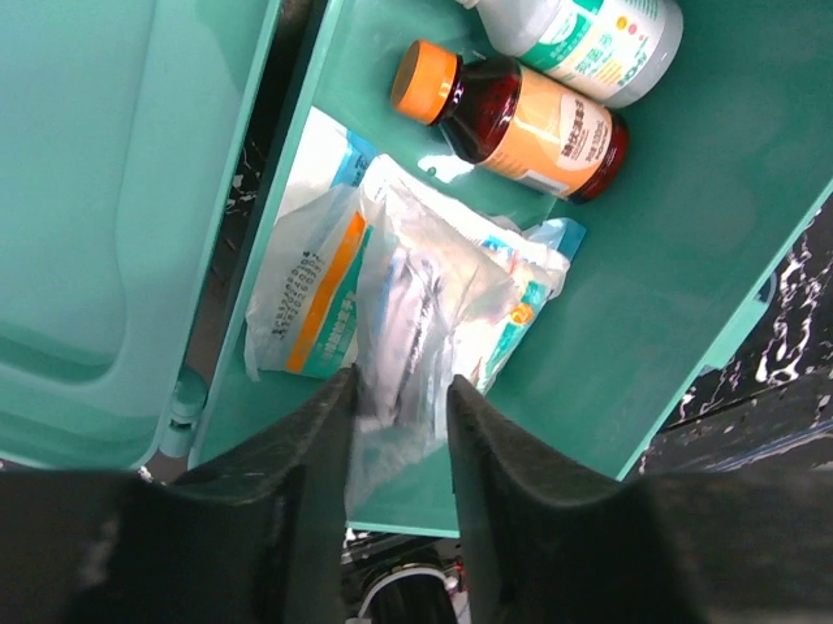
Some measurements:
To bring the tool in line with the white bottle @ column 608, row 48, nudge it right.
From the end effector fingertips to the orange-capped brown bottle @ column 508, row 117 it is 4.6 inches.
Along the gripper's pointing direction, the white bottle @ column 608, row 48 lies ahead of the fingertips by 4.8 inches.
